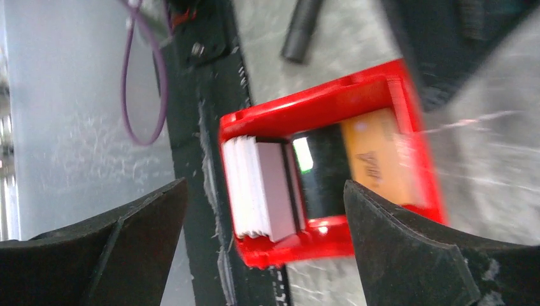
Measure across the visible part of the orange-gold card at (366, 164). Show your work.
Real size ≈ 4.3 cm
Edge pixels: (350, 169), (398, 156)
Size in pixels = √((398 - 350)² + (169 - 156)²) = 50 px
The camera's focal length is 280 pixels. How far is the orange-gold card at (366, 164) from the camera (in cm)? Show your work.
Depth = focal length × real size / size in pixels = 280 × 4.3 / 50 = 24.1 cm
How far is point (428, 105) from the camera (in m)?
0.131
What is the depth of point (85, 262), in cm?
7.0
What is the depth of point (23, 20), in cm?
53.0
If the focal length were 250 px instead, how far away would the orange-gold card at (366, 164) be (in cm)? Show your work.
Depth = focal length × real size / size in pixels = 250 × 4.3 / 50 = 21.5 cm
